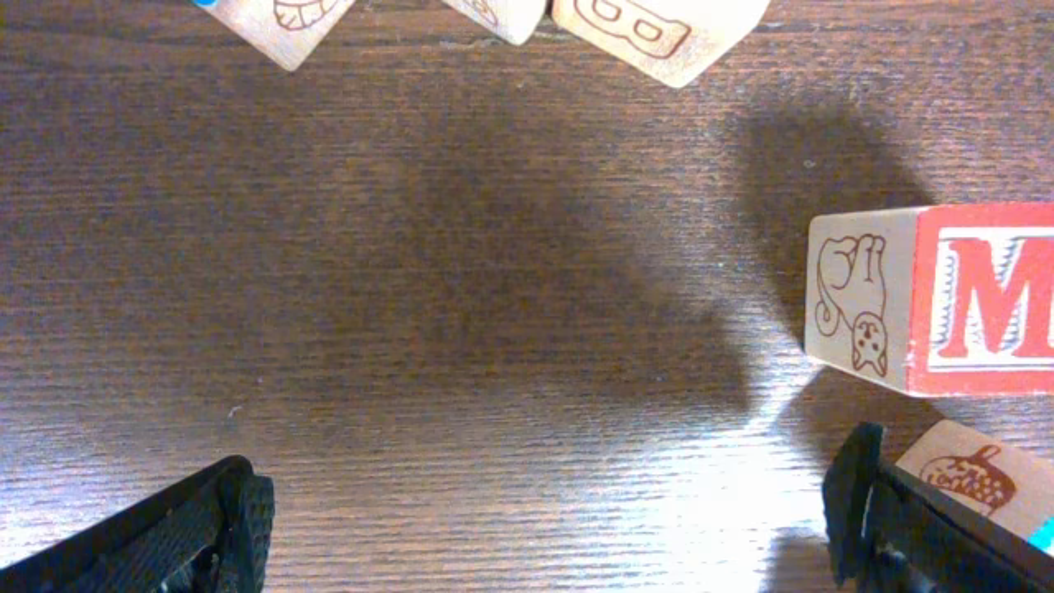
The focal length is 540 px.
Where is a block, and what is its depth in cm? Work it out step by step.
Position in the image: (931, 277)
Edge pixels: (929, 208), (929, 396)
Size in pixels = 396 - 208 = 188 px
Real size ≈ 3.0 cm
Distance from the camera = focal length · real size / size in pixels = 540 · 3.0 / 188 = 8.6 cm
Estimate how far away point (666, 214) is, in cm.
11.2
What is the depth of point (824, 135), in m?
0.111
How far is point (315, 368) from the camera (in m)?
0.113
